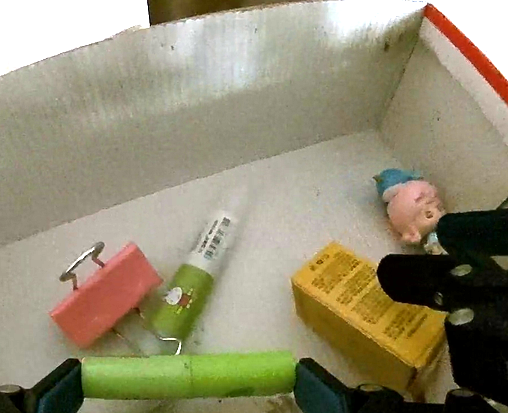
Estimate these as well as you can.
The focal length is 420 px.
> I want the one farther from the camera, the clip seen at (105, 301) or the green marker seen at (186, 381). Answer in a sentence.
Between the clip seen at (105, 301) and the green marker seen at (186, 381), the greater distance from the camera belongs to the clip.
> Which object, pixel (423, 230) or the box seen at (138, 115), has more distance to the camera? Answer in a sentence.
Of pixel (423, 230) and the box seen at (138, 115), the more distant from the viewpoint is pixel (423, 230).
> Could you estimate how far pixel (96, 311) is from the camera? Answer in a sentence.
Pixel (96, 311) has a depth from the camera of 0.168 m.
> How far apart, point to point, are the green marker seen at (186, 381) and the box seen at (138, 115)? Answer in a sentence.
Between the green marker seen at (186, 381) and the box seen at (138, 115), the distance is 0.114 m.
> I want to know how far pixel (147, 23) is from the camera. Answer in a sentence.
Judging by eye, pixel (147, 23) is 1.071 m from the camera.
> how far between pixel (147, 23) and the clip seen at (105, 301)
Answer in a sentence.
The segment joining pixel (147, 23) and the clip seen at (105, 301) has a length of 1.082 m.
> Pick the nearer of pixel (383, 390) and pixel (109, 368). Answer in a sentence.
Of pixel (383, 390) and pixel (109, 368), the shallower in depth is pixel (383, 390).
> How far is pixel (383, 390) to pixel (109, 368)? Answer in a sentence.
From pixel (383, 390) to pixel (109, 368) it is 0.085 m.
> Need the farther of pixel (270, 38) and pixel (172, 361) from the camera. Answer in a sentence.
Of the pair pixel (270, 38) and pixel (172, 361), the one farther out is pixel (270, 38).
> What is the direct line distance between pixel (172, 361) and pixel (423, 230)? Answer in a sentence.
The 3D distance between pixel (172, 361) and pixel (423, 230) comes to 0.149 m.
